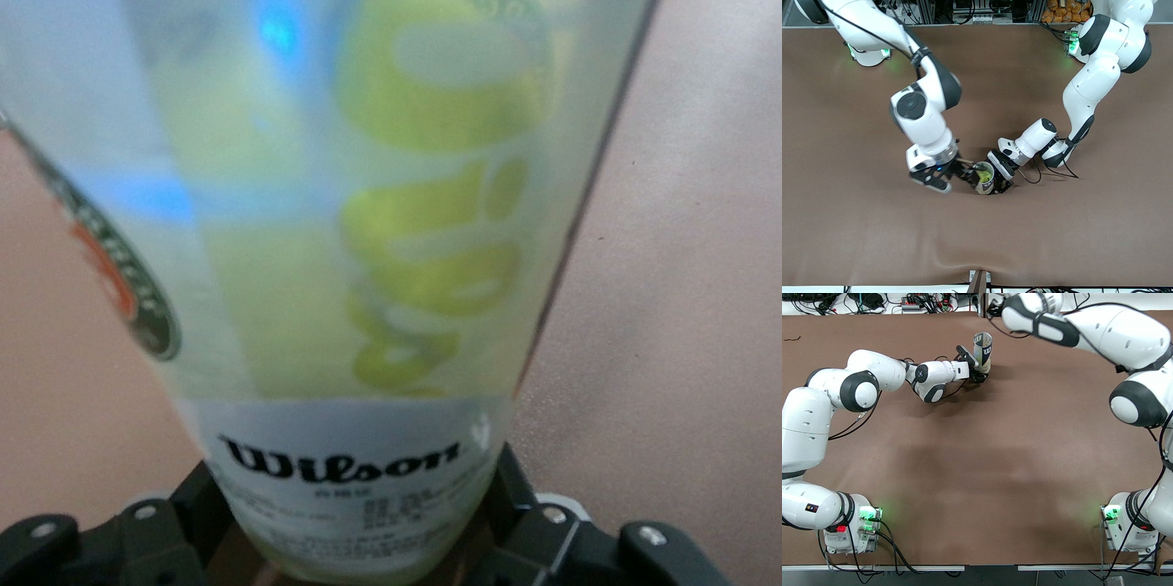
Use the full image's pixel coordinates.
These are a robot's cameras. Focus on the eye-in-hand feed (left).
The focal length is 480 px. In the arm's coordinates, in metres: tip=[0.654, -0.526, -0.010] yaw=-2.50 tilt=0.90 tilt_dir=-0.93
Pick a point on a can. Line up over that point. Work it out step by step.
Can: at (367, 317)
Where the gripper would land: (364, 476)
Gap right in the picture ≈ 0.008 m
Gap up in the picture ≈ -0.030 m (as if seen from straight overhead; perspective puts the point's pixel above the landing spot)
Picture right, in the arm's axes = (cos(yaw), sin(yaw)) = (cos(-2.50), sin(-2.50)) = (-0.801, -0.598)
Picture up, in the arm's axes = (-sin(yaw), cos(yaw)) = (0.598, -0.801)
Move = gap right · picture right + gap up · picture up = 0.008 · (-0.801, -0.598) + (-0.030) · (0.598, -0.801) = (-0.024, 0.019) m
Goal = tip + move = (0.654, -0.526) + (-0.024, 0.019) = (0.630, -0.507) m
Distance to move = √((-0.024)² + 0.019²) = 0.031 m
Lined up before the move (within 0.02 m)? 0.031 ≥ 0.02, so no
